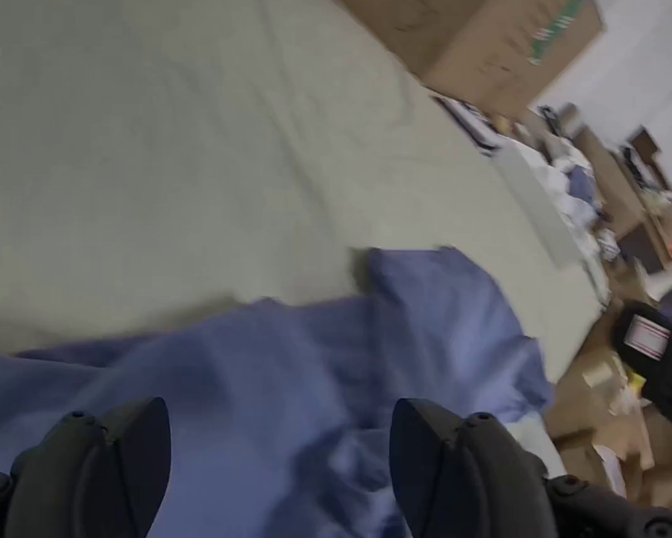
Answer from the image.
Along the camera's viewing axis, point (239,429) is 16.7 centimetres out.
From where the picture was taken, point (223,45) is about 34.9 centimetres away.
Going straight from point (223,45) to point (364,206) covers 25.7 centimetres.
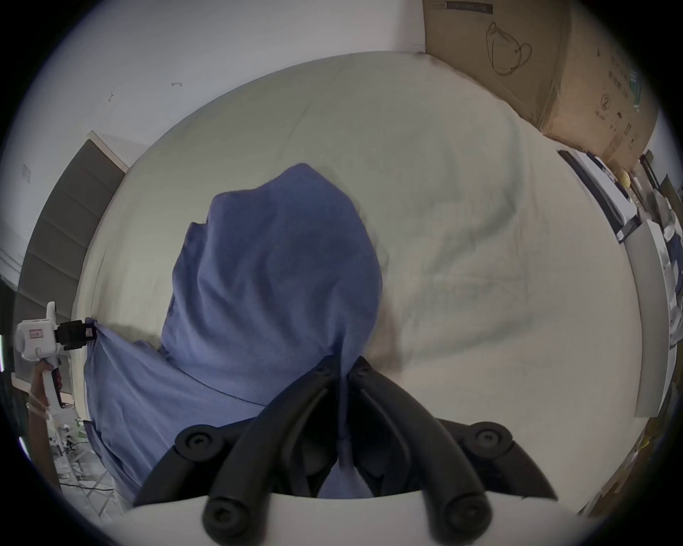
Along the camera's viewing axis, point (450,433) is 4.8 centimetres out.
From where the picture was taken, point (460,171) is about 14.5 centimetres away.
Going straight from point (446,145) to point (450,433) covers 22.4 centimetres.
